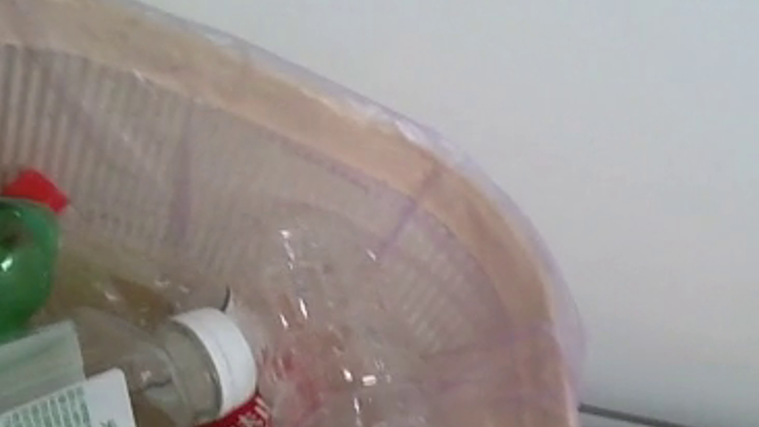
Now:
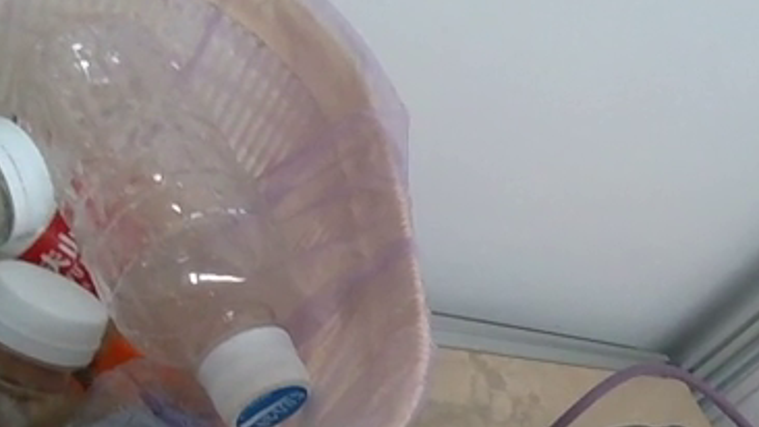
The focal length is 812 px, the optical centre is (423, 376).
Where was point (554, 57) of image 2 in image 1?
[738, 180]
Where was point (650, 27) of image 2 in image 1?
out of view
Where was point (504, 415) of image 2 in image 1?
out of view
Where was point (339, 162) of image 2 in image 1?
[514, 365]
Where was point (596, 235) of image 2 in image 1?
out of view
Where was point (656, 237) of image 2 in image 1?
out of view
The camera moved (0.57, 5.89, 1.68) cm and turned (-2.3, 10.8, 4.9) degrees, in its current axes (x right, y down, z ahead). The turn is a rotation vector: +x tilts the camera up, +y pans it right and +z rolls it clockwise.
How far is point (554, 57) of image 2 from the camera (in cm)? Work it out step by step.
In image 1: (738, 180)
Lens distortion: small
Corrected for the turn = (738, 180) rotated by (2.3, -10.8, -4.9) degrees = (556, 137)
Disparity in y = 137 - 57 = 80 px
Pixels from centre = 137 - 376 = -239 px
Depth = (focal length * move down - pixels from centre * move ahead) / disparity = (812 * 5.89 - (-239) * 1.68) / 80 = (4782.68 - (-401.52)) / 80 = 5184.2 / 80 = 64.8 cm
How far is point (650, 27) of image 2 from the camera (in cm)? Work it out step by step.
In image 1: out of view, so can't triangulate
Depth ≈ 64.3 cm
